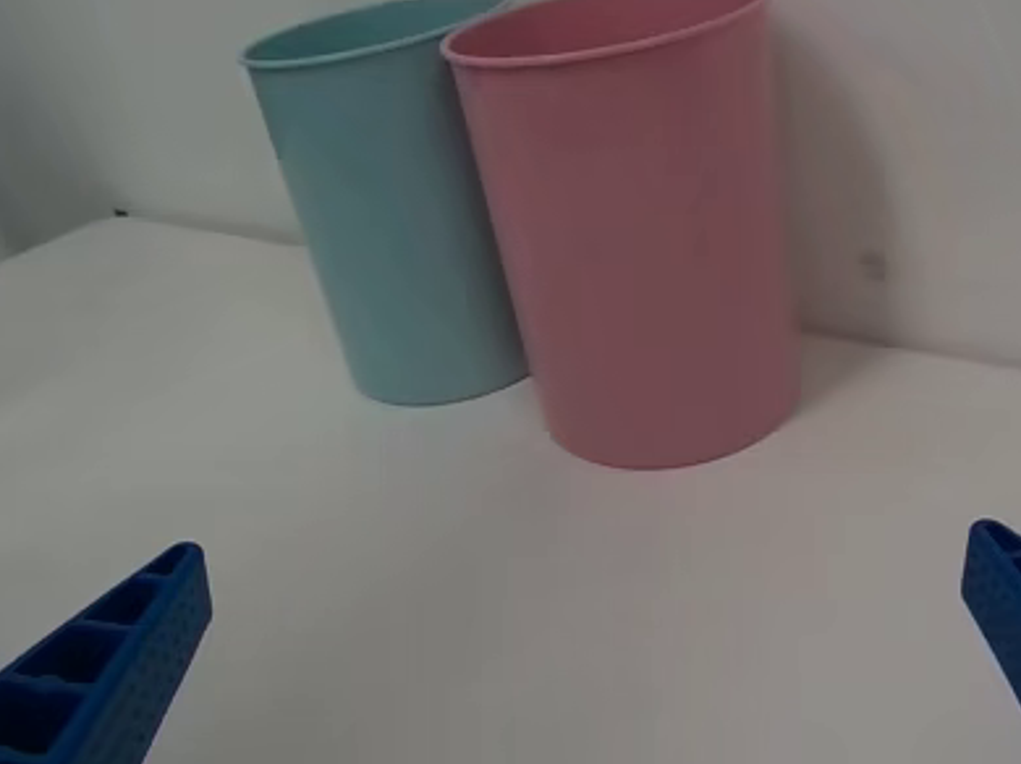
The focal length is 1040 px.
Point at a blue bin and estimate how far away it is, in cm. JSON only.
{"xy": [396, 202], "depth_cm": 57.5}
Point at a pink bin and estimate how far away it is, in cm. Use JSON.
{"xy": [640, 213], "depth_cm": 47.3}
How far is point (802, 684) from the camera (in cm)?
39.2
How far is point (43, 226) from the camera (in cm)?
129.0
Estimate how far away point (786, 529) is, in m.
0.474
